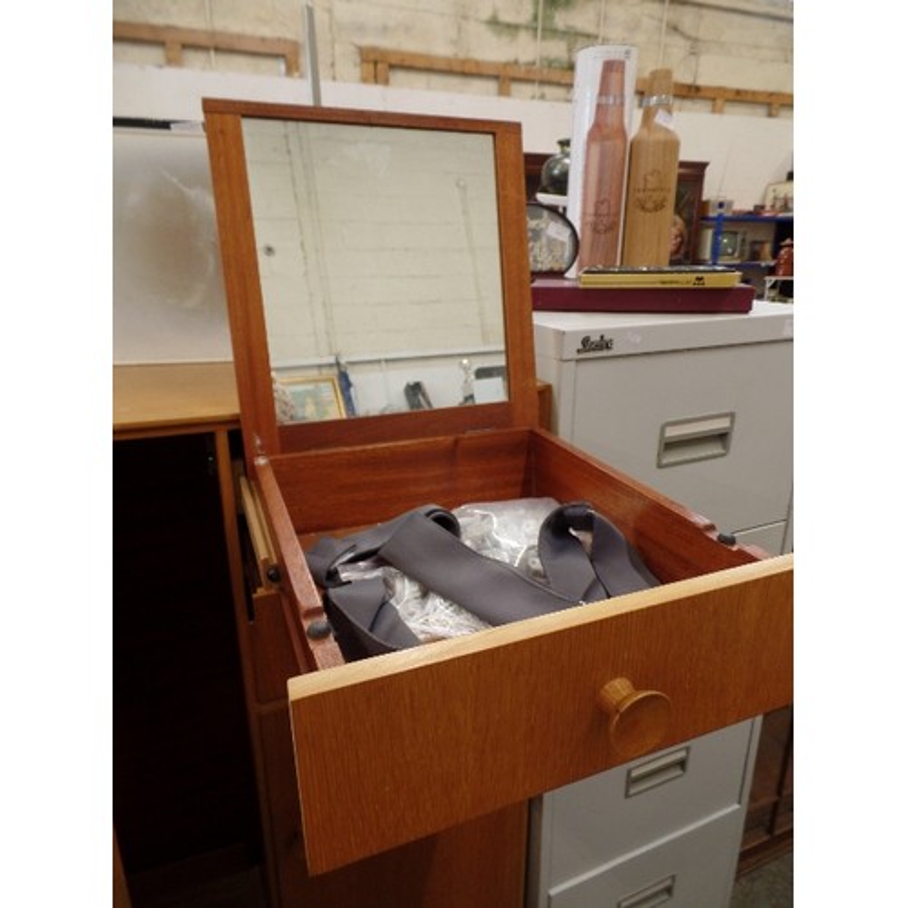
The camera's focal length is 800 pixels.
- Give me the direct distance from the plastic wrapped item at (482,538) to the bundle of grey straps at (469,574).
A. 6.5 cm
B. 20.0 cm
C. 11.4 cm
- C
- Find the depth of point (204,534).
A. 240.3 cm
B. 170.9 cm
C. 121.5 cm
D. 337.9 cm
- C
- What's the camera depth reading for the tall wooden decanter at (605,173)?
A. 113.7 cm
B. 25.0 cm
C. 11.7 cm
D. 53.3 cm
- A
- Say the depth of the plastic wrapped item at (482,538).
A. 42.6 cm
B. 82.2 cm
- B
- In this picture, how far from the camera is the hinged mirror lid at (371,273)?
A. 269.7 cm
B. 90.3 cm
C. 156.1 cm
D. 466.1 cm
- B
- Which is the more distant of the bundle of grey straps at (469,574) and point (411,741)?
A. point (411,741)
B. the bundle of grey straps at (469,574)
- B
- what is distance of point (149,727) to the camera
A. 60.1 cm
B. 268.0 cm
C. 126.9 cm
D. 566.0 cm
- C
